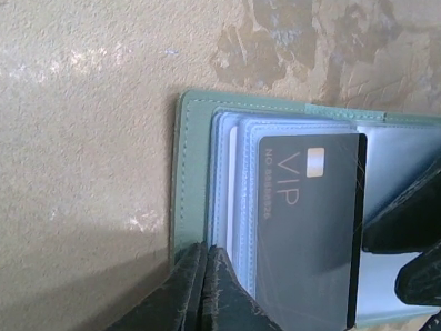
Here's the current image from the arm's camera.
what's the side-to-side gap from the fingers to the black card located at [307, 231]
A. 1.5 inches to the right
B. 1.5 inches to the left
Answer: A
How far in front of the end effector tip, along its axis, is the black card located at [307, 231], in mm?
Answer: 17 millimeters
